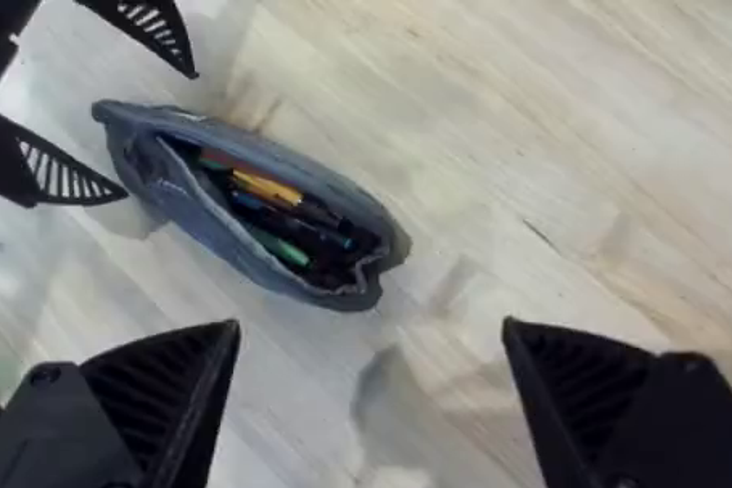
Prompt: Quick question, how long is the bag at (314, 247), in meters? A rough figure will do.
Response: Around 0.22 meters.

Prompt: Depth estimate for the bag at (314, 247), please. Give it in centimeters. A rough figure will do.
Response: Around 39 centimeters.

